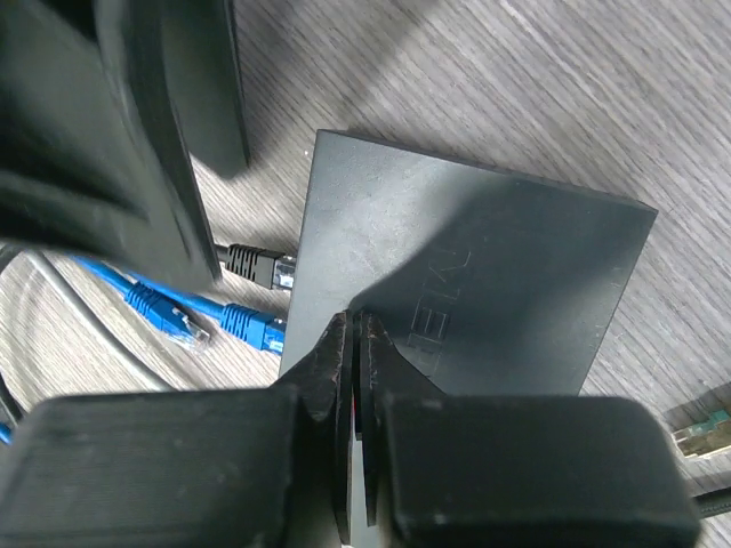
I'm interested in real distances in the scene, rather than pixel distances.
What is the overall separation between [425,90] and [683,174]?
83 mm

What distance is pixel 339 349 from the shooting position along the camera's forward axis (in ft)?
0.357

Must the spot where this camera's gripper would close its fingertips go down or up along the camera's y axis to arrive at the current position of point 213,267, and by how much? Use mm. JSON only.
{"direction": "up", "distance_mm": 20}

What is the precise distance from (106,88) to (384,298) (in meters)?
0.095

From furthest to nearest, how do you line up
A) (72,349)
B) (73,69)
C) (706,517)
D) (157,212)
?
(72,349), (706,517), (157,212), (73,69)

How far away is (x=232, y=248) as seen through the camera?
6.83 inches

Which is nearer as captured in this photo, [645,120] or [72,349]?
[645,120]

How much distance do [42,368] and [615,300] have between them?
293mm

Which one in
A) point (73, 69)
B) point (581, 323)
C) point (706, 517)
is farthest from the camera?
point (706, 517)

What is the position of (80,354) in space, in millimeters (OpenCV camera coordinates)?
(-157, 44, 242)

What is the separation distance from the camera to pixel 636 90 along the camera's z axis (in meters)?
0.131

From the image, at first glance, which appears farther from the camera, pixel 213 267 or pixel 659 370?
pixel 659 370

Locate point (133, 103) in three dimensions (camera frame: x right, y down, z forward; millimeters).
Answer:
(-40, -29, 76)

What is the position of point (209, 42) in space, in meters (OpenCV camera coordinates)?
(-0.047, -0.069, 0.132)

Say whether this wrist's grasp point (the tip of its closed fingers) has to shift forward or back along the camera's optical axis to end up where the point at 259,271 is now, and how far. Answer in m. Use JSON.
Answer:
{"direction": "forward", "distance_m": 0.021}

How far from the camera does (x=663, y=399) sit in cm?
15.2

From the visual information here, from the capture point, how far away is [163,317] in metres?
0.199

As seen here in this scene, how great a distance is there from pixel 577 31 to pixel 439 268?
0.082 metres

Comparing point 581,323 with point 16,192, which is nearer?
point 16,192

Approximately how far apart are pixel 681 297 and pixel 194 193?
0.149 m

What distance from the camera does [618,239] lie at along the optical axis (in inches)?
4.80

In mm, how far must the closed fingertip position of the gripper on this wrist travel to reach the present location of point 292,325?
26

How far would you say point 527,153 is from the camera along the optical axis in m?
0.145

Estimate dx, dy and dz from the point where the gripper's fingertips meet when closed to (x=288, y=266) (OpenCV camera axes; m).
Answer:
(-0.026, -0.021, 0.016)

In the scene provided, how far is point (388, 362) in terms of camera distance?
0.100 m

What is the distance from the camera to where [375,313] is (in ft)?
0.491

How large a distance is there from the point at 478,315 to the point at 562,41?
0.284 feet
